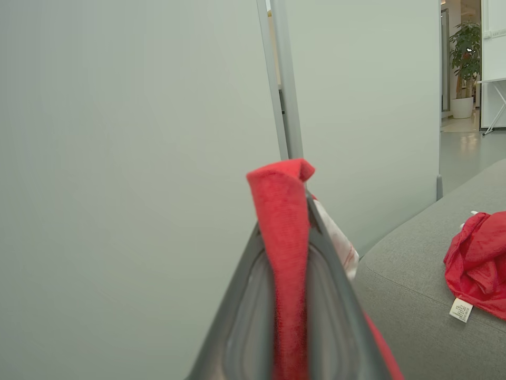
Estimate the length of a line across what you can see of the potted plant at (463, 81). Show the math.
Actual size: about 144.5 cm
Opposite edges: (463, 118), (465, 22)
Size in the image = sqrt((465 - 463)^2 + (118 - 22)^2) = 96 px
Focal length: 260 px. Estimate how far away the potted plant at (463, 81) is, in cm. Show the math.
Distance = focal length * actual size / size in the image = 260 * 144.5 / 96 = 391.4 cm
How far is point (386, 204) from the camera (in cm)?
103.1
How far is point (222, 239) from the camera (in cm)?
62.5
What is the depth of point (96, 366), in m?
0.48
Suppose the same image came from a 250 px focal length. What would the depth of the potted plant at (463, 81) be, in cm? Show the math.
Distance = focal length * actual size / size in the image = 250 * 144.5 / 96 = 376.3 cm
